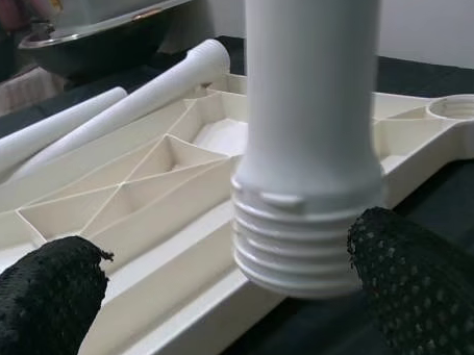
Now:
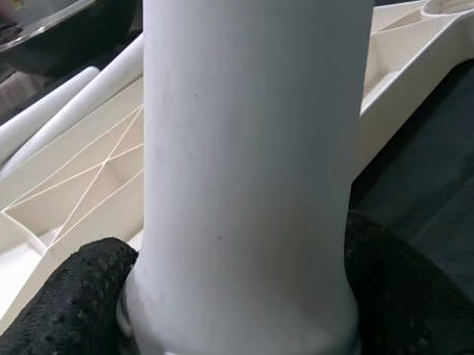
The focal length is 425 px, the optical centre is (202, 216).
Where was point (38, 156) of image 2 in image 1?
[56, 163]
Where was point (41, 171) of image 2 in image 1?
[56, 177]
